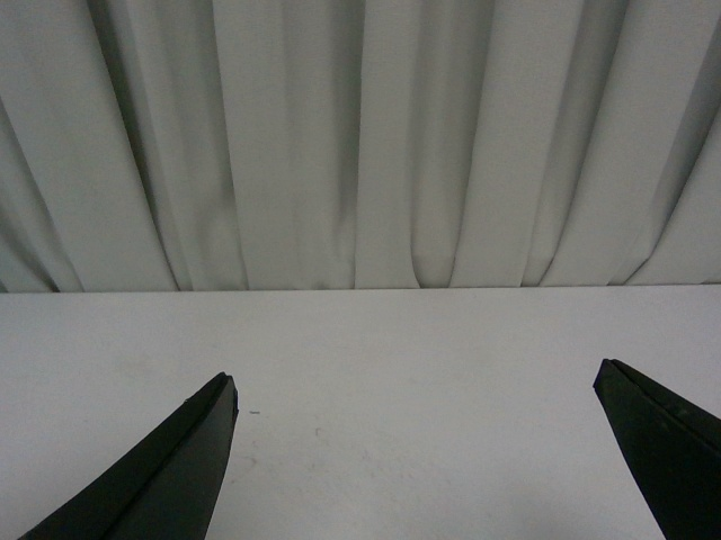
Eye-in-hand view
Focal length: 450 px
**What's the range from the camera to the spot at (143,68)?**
Approx. 44.1 centimeters.

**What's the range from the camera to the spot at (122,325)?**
Approx. 56.3 centimeters.

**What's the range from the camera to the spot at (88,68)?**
Approx. 44.6 centimeters.

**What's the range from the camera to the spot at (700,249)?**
Approx. 58.5 centimeters.

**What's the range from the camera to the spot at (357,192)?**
Approx. 52.5 centimeters.

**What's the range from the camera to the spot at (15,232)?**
Approx. 58.1 centimeters.

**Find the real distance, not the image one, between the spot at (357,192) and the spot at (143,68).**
Approx. 25.3 centimeters.

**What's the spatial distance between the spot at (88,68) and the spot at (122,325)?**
Approx. 29.8 centimeters.

